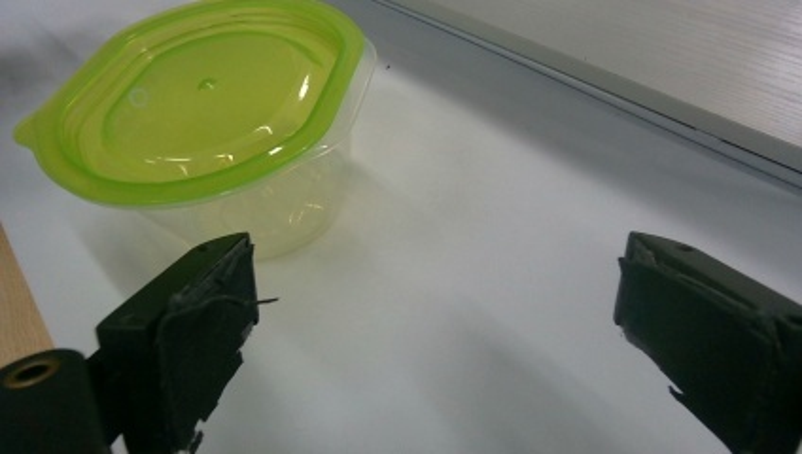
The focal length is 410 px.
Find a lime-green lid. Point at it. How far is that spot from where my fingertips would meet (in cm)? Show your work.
Where the fingertips would meet: pixel (432, 258), depth ≈ 11.2 cm
Lime-green lid: pixel (201, 99), depth ≈ 13.8 cm
Ahead = object depth - fingertip depth = 13.8 - 11.2 = 2.6 cm
Right of the fingertips ≈ -7.6 cm
Down from the fingertips ≈ -5.2 cm
Total distance = √(ahead² + right² + down²) = √(2.6² + (-7.6)² + (-5.2)²) = 9.6 cm
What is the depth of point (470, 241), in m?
0.161
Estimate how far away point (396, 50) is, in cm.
23.5
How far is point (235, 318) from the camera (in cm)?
8.1
